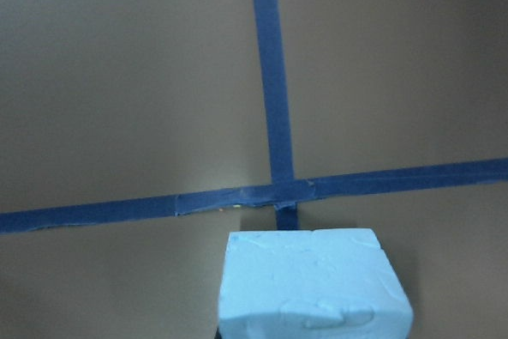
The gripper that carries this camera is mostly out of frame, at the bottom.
* **Camera frame vertical offset sign from the tool axis for the block at (317,314):** up
